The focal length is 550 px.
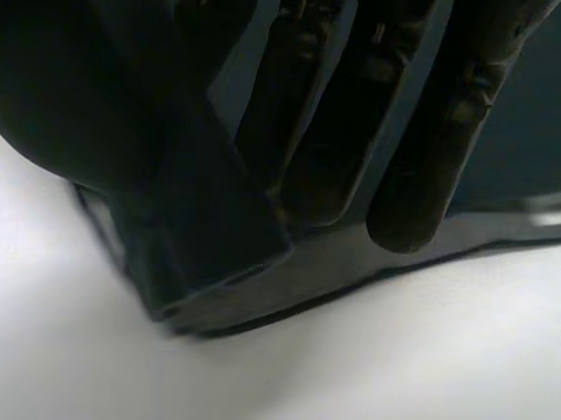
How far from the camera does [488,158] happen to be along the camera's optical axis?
437 millimetres

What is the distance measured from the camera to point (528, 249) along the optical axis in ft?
1.478

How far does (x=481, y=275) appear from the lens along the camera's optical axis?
17.14 inches

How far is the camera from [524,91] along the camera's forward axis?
1.538 ft

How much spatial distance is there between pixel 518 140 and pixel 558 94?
0.210ft

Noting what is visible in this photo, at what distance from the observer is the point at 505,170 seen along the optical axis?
43.6 cm

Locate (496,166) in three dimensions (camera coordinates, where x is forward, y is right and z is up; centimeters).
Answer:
(43.6, 16.6, 3.3)

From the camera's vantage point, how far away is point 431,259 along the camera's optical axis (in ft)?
1.417

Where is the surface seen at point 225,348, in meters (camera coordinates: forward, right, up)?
(0.383, -0.039, -0.099)

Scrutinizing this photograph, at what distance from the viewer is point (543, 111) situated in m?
0.465

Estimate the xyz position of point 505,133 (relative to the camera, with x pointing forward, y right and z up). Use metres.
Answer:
(0.449, 0.177, 0.060)

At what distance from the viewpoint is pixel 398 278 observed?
1.387 ft

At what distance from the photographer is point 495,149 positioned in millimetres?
442
